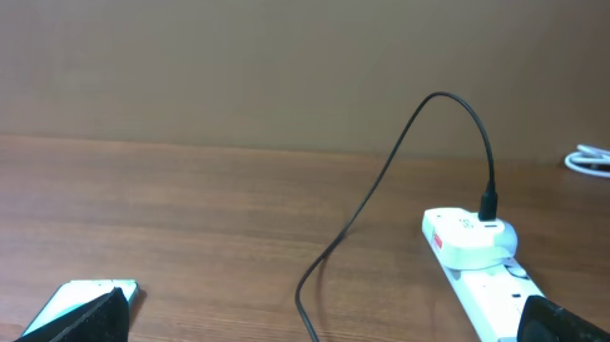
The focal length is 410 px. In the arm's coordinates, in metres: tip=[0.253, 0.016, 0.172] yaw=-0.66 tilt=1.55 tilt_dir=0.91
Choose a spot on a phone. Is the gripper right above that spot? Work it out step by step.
Phone: pixel (75, 292)
Where the gripper would land: below the image
Gap right in the image ≈ -0.207 m
Gap up in the image ≈ 0.189 m
Image right, in the arm's axes = (cos(yaw), sin(yaw)) = (cos(-0.66), sin(-0.66)) = (0.790, -0.613)
Image up, in the arm's axes = (-sin(yaw), cos(yaw)) = (0.613, 0.790)
Move = gap right × image right + gap up × image up = -0.207 × (0.790, -0.613) + 0.189 × (0.613, 0.790) = (-0.048, 0.276) m
New position = tip + move = (0.253, 0.016) + (-0.048, 0.276) = (0.205, 0.292) m
Distance to move = √((-0.048)² + 0.276²) = 0.280 m
Lined up (within 0.02 m)? 0.280 ≥ 0.02, so no
